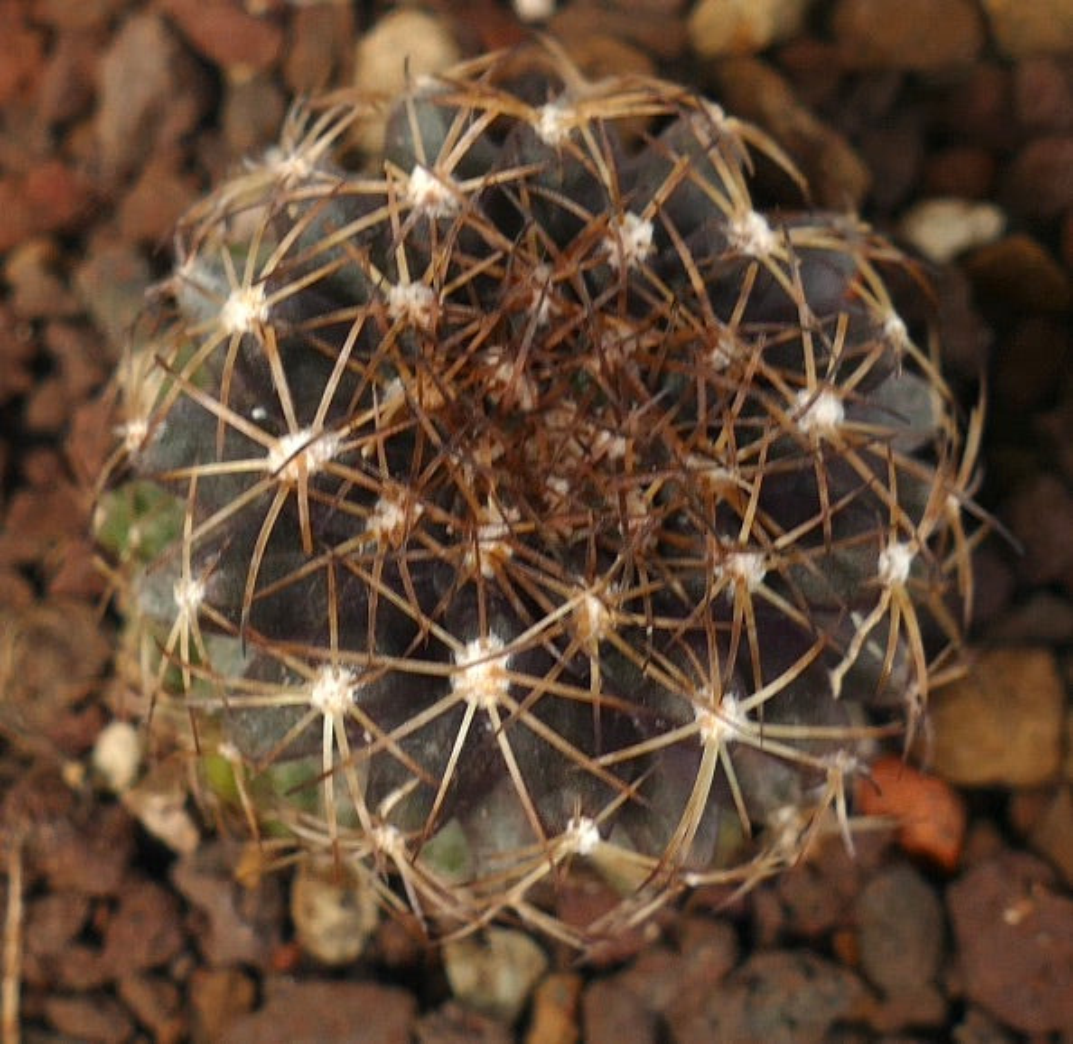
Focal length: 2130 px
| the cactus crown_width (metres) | 0.044 |
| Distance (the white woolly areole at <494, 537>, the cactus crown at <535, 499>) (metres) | 0.004 |
